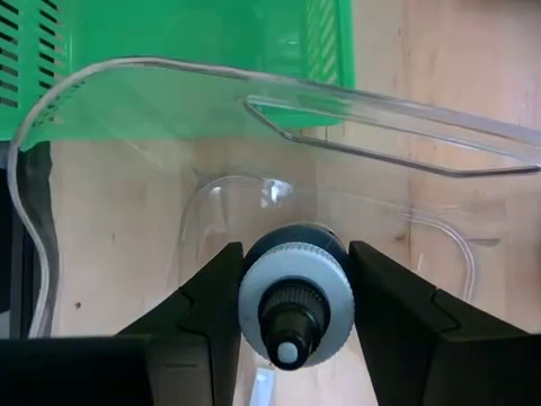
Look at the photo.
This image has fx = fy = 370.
> Kindly provide the distance between pixel x=508, y=164 and the grey-blue cap located at x=293, y=296. (in cm) Number only.
15
> What distance is the grey-blue cap located at x=293, y=296 from the camera at in cm? Number only.
8
> What's the z-distance of pixel x=191, y=28 from the camera in cm? Number only.
19
> Which of pixel x=300, y=215 or pixel x=197, y=282 is the shorter distance from the camera?
pixel x=197, y=282
